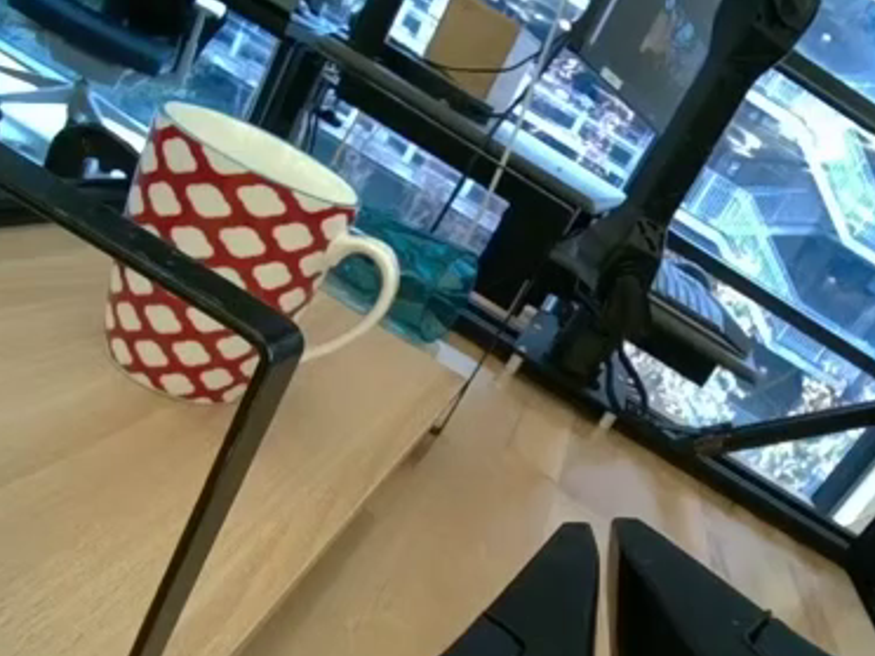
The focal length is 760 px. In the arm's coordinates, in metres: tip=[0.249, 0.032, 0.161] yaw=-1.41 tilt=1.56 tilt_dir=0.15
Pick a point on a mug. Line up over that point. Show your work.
Mug: pixel (234, 196)
Going straight down, the gripper lands: below the image
Offset right in the image ≈ -0.117 m
Offset up in the image ≈ 0.182 m
Image right, in the arm's axes = (cos(yaw), sin(yaw)) = (cos(-1.41), sin(-1.41)) = (0.160, -0.987)
Image up, in the arm's axes = (-sin(yaw), cos(yaw)) = (0.987, 0.160)
Move = offset right × image right + offset up × image up = -0.117 × (0.160, -0.987) + 0.182 × (0.987, 0.160) = (0.161, 0.145) m
Goal = tip + move = (0.249, 0.032) + (0.161, 0.145) = (0.410, 0.177) m
Length of the move = √(0.161² + 0.145²) = 0.217 m
Lined up to begin with (within 0.02 m)? 0.217 ≥ 0.02, so no
